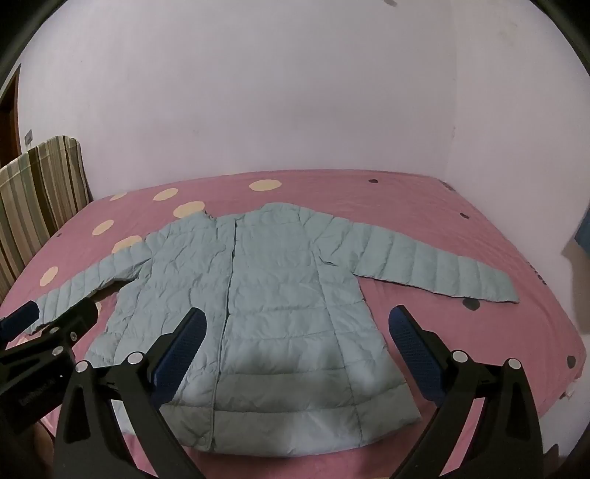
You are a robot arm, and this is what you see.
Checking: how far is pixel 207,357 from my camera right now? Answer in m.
0.246 metres from the camera.
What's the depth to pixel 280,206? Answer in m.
Close to 0.571 metres.
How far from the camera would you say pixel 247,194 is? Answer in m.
It's about 0.683 metres away.
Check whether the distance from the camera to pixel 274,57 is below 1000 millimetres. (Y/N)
Y.
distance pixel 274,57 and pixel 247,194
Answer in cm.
Looks like 52.2 centimetres.
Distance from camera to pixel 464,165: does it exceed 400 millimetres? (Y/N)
Y.
